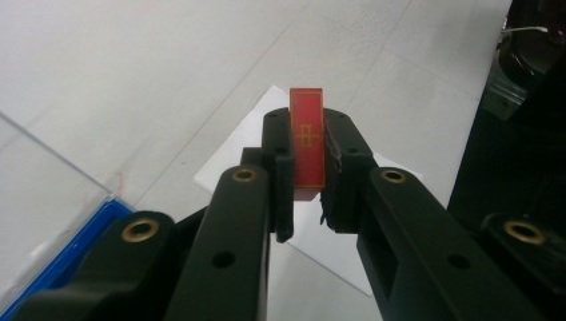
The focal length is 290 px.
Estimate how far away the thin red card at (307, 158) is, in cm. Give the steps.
True size ≈ 4.1 cm
Opposite edges: (306, 88), (308, 199)
Apparent size = sqrt((308 - 306)^2 + (199 - 88)^2) = 111 px
Distance = focal length * true size / apparent size = 290 * 4.1 / 111 = 10.7 cm
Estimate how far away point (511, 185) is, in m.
0.264
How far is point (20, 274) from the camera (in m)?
0.174
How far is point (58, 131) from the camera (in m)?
0.214
